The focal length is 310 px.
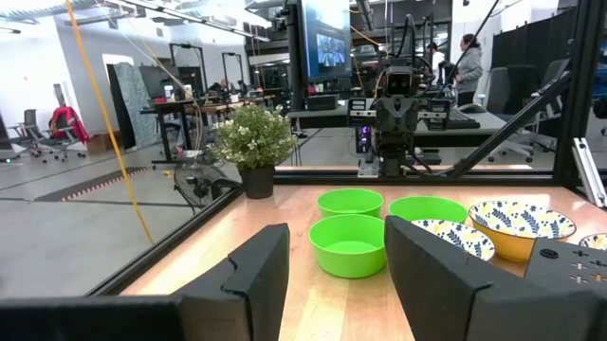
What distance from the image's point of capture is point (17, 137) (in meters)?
4.846

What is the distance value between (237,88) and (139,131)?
1.846 metres

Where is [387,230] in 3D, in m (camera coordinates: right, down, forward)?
(0.027, 0.019, 0.102)

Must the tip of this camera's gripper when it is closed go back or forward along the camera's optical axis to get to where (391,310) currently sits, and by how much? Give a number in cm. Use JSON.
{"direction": "forward", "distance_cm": 23.7}

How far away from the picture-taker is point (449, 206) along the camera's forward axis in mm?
500

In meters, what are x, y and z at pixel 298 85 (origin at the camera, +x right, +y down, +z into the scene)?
(-0.029, -0.332, 1.159)

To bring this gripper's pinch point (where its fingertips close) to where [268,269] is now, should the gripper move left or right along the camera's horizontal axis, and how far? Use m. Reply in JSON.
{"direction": "left", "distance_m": 0.019}

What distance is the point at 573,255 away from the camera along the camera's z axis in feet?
0.623

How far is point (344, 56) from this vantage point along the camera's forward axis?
153.6 cm

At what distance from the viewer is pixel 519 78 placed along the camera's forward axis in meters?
3.087

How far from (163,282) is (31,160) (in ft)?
21.469

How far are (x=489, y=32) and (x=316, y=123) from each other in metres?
3.969

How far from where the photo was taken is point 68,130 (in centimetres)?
511.7

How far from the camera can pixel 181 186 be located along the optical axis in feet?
8.522

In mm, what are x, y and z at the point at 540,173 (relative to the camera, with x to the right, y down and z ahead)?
(541, 1, 702)

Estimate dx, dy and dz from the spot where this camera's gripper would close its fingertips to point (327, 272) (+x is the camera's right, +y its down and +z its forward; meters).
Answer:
(0.020, 0.118, 0.315)

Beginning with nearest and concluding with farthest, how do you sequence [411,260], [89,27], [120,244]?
[411,260] → [120,244] → [89,27]

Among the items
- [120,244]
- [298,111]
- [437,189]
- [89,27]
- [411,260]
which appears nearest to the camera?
[411,260]

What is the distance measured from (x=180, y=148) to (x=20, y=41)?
9.555 feet

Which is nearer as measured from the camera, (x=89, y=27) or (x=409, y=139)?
(x=409, y=139)

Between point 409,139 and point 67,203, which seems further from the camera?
point 67,203

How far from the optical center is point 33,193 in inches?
147.38

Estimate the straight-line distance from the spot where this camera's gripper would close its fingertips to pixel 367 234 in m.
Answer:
0.363

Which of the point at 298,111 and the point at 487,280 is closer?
the point at 487,280

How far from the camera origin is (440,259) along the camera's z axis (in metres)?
0.071

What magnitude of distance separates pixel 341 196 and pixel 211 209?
27.3 centimetres

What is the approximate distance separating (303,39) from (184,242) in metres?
0.829
